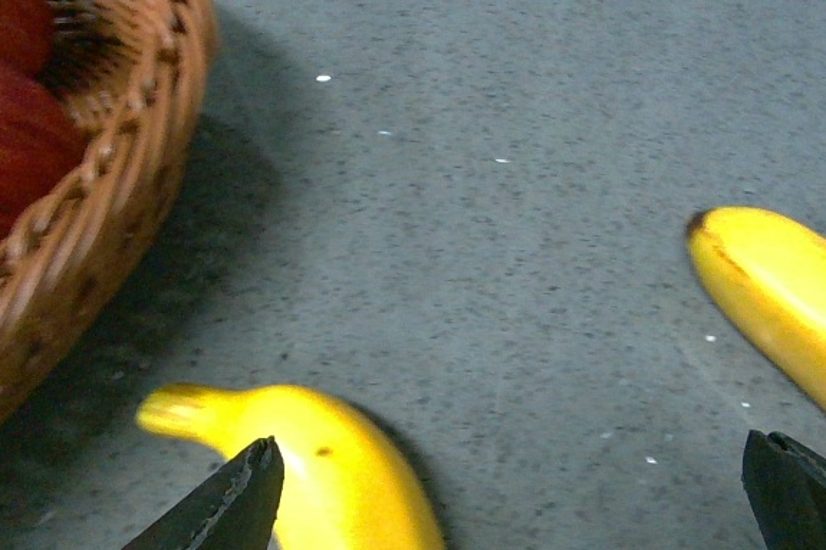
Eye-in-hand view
Pick the item nearer the photo's right edge: the banana at column 356, row 530 or the apple at column 19, row 13?
The banana.
Were the photo printed and hung upside down on a wall, which of the banana at column 356, row 530 or the apple at column 19, row 13 would be seen nearer the floor?
The apple.
Where would you grab the wicker basket at column 127, row 28, its left or right side, to pull it out toward the nearest side edge of the image?
Left.
Using top-left origin pixel coordinates, which of the apple at column 19, row 13 or the banana at column 356, row 530 has the minimum vertical coordinate?
The apple.
If the image were rotated 90 degrees clockwise, would the apple at column 19, row 13 be below or above the banana at column 356, row 530?
Above.
Would pulling the wicker basket at column 127, row 28 to the right bring it closer to the centre of the photo?
Yes.
